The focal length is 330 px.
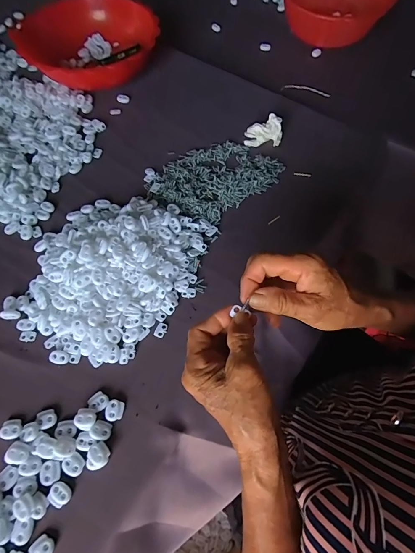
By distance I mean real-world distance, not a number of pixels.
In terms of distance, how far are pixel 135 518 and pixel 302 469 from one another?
19.3 cm

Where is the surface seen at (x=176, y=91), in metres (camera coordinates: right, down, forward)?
(-0.056, -0.343, 0.621)

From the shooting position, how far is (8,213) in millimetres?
489

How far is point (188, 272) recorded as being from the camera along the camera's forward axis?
438mm

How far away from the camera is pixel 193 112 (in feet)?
1.97

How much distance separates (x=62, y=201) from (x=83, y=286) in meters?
0.17

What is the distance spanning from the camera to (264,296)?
10.91 inches

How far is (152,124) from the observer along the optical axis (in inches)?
23.55

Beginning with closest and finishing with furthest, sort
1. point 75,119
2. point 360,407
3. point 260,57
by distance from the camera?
point 360,407, point 75,119, point 260,57

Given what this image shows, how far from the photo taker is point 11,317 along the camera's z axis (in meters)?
0.41

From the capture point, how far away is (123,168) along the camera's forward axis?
54.1 centimetres

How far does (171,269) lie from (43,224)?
21.0 centimetres

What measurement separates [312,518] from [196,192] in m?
0.42

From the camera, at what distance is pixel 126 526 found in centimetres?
32.5

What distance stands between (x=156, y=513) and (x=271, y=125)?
0.57 m

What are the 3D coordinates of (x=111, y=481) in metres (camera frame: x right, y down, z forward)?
(-0.098, 0.210, 0.333)

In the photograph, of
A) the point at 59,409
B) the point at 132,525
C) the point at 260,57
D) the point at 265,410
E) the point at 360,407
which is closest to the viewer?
the point at 265,410

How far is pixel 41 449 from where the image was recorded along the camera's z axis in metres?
0.34

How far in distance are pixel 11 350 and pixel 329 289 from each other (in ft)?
1.21

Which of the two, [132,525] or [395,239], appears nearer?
[132,525]

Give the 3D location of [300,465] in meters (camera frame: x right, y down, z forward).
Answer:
(0.080, 0.162, 0.272)

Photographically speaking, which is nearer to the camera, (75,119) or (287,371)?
(287,371)

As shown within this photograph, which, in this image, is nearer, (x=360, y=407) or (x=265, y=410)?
(x=265, y=410)
